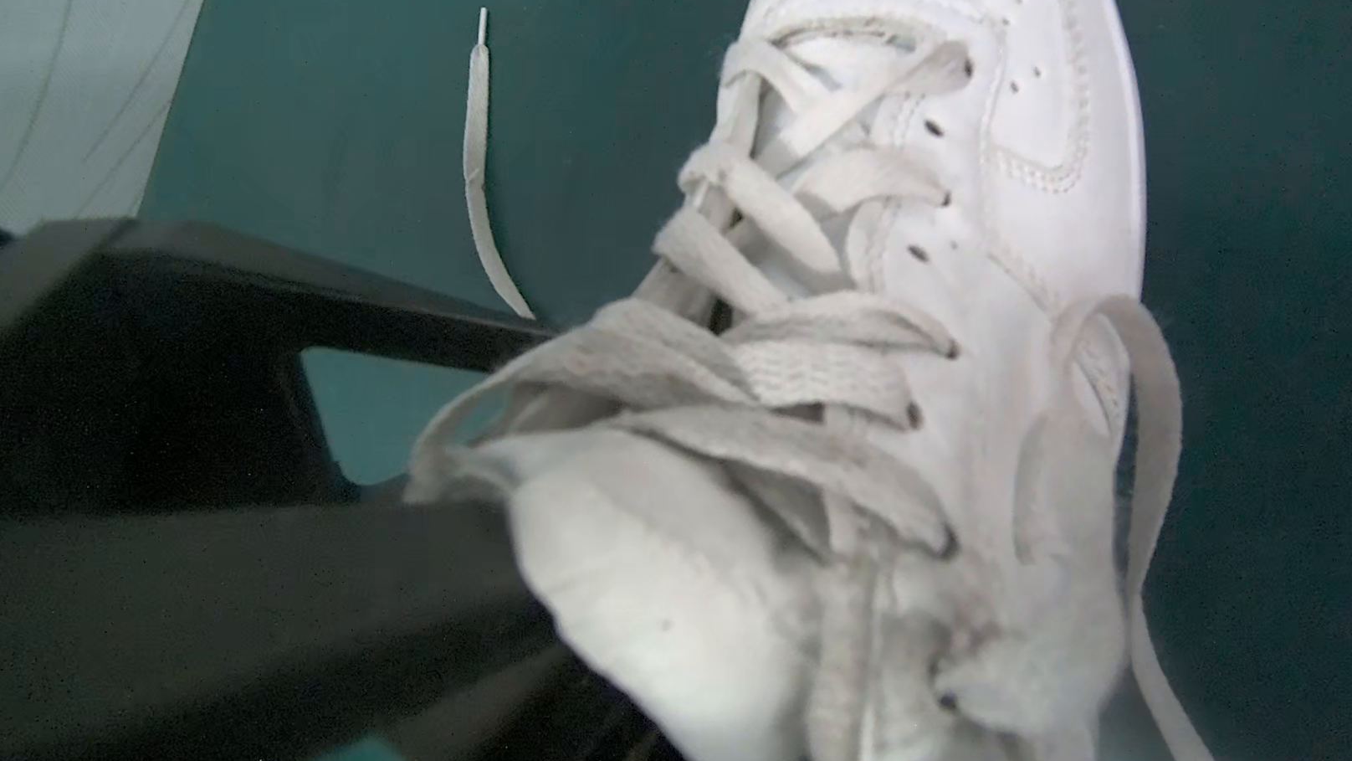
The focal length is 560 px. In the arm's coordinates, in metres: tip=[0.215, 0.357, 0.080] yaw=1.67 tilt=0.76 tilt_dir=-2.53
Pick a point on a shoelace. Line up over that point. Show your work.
Shoelace: at (819, 368)
Where the gripper would land: (884, 608)
Gap right in the picture ≈ 0.017 m, ignoring height (the point only appears left of the landing spot because of the viewpoint)
Gap up in the picture ≈ 0.046 m
Picture right, in the arm's axes = (cos(yaw), sin(yaw)) = (cos(1.67), sin(1.67)) = (-0.099, 0.995)
Picture up, in the arm's axes = (-sin(yaw), cos(yaw)) = (-0.995, -0.099)
Move = gap right * picture right + gap up * picture up = 0.017 * (-0.099, 0.995) + 0.046 * (-0.995, -0.099) = (-0.047, 0.012) m
Goal = tip + move = (0.215, 0.357) + (-0.047, 0.012) = (0.168, 0.369) m
Length of the move = sqrt((-0.047)^2 + 0.012^2) = 0.049 m
Lined up to begin with (within 0.02 m)? 0.049 >= 0.02, so no
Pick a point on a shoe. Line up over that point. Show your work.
Shoe: at (930, 208)
Where the gripper would land: (884, 608)
Gap right in the picture ≈ 0.027 m
Gap up in the picture ≈ 0.073 m
Picture right, in the arm's axes = (cos(yaw), sin(yaw)) = (cos(1.67), sin(1.67)) = (-0.099, 0.995)
Picture up, in the arm's axes = (-sin(yaw), cos(yaw)) = (-0.995, -0.099)
Move = gap right * picture right + gap up * picture up = 0.027 * (-0.099, 0.995) + 0.073 * (-0.995, -0.099) = (-0.075, 0.020) m
Goal = tip + move = (0.215, 0.357) + (-0.075, 0.020) = (0.140, 0.377) m
Length of the move = sqrt((-0.075)^2 + 0.020^2) = 0.078 m
Lined up to begin with (within 0.02 m)? 0.078 >= 0.02, so no
